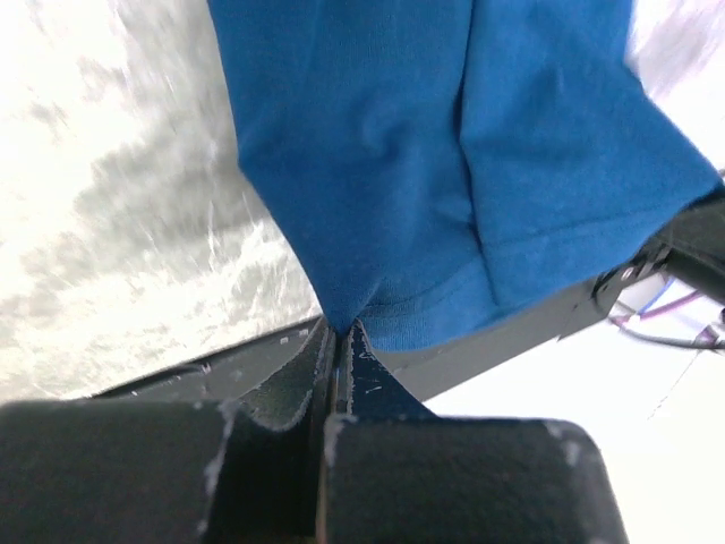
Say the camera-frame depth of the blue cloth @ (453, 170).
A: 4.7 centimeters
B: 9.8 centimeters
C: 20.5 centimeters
C
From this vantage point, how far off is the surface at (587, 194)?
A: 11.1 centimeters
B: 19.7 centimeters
B
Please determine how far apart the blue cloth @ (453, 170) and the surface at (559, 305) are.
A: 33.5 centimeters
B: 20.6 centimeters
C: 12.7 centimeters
B
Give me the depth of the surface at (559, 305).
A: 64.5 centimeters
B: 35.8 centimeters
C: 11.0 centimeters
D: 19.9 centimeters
B
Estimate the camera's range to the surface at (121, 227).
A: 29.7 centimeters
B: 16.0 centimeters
B
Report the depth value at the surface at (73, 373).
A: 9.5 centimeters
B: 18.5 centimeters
B
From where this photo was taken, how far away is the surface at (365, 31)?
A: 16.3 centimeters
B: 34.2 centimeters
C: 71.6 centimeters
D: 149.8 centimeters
A
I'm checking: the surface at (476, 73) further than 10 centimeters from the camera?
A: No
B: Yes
B
